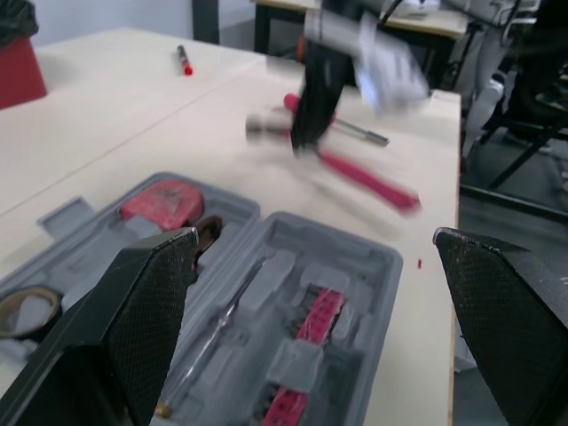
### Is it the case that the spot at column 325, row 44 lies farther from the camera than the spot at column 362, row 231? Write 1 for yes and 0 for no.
0

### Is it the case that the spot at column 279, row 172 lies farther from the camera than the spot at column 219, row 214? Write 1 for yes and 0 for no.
1

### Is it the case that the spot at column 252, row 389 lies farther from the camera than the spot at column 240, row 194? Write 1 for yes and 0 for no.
0

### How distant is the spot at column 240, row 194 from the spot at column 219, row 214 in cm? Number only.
4.5

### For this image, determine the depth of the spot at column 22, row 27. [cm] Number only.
43.2

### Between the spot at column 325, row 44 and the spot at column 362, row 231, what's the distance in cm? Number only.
16.8

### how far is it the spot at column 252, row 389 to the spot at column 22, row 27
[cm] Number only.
50.6

